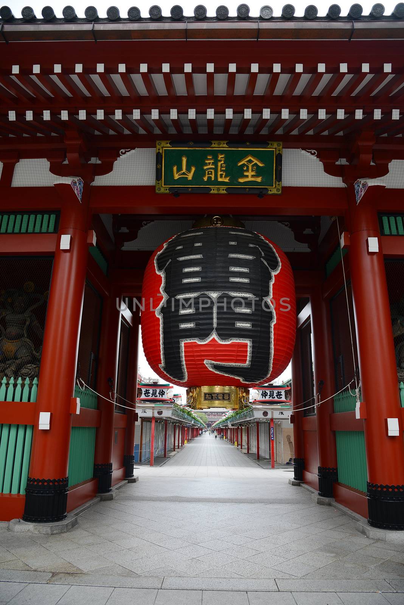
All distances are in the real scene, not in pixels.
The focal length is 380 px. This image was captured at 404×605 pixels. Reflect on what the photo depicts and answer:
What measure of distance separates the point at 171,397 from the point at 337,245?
69.0 feet

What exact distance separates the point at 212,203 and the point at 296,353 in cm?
712

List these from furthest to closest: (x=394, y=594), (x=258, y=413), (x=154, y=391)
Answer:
(x=154, y=391), (x=258, y=413), (x=394, y=594)

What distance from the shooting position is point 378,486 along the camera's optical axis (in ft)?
18.7

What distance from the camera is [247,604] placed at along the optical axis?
3.39 m

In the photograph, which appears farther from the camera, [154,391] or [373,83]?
[154,391]

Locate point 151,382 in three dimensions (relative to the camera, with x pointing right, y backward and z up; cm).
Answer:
(-408, -3120, -654)

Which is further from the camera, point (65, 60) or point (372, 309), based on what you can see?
point (372, 309)

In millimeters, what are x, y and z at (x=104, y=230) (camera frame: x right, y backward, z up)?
(-2363, -9336, 1746)

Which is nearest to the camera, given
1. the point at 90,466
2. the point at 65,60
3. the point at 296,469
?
the point at 65,60

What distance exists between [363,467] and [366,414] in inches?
63.7

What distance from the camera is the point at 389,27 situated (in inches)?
190

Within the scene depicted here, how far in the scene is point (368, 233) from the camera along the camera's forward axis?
6.66m

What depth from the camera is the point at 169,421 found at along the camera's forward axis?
30.6m

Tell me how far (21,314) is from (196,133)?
5.31 metres

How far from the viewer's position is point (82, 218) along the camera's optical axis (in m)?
6.95

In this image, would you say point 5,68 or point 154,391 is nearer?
point 5,68

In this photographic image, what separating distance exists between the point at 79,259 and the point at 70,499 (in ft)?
14.2

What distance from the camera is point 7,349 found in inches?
317

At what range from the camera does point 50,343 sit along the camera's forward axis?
625cm

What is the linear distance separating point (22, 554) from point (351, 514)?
5519mm

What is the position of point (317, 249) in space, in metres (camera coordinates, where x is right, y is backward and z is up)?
(3.12, -10.34, 1.43)

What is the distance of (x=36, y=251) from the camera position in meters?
6.93
